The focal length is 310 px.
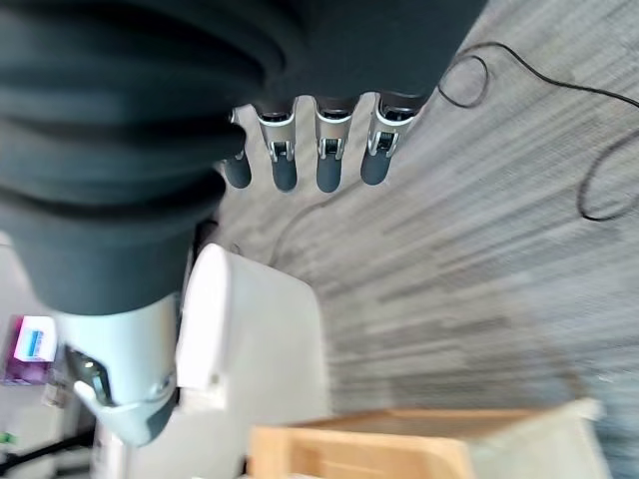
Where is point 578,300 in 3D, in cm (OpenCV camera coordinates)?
(47.8, 8.0, 54.7)

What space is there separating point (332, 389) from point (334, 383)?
0.062 ft

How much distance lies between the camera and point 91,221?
0.046 metres

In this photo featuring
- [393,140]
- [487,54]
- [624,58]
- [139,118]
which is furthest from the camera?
[487,54]

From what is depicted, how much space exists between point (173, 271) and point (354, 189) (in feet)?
3.427

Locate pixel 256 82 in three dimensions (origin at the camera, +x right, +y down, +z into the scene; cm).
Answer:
(-0.9, -3.2, 5.9)

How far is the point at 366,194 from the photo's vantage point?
101.3 cm

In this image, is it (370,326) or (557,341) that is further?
(370,326)

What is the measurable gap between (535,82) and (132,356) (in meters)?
0.861

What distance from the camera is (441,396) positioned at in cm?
72.5

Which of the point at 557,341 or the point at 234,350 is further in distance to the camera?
the point at 234,350

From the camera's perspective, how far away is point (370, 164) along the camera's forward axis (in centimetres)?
17.4

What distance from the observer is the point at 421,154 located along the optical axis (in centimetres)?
85.7

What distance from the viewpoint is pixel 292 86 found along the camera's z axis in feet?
0.261

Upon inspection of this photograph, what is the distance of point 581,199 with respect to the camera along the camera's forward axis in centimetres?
56.4

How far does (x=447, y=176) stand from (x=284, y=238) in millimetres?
759

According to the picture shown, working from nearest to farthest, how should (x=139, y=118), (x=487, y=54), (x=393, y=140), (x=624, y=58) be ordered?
(x=139, y=118)
(x=393, y=140)
(x=624, y=58)
(x=487, y=54)

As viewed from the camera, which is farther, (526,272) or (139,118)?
(526,272)

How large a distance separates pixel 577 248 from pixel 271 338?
694 millimetres

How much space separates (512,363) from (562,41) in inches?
25.52

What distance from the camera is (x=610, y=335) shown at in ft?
1.659

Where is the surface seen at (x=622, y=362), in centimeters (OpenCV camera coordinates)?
(50.0, 17.0, 48.7)

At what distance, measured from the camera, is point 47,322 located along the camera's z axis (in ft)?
4.562
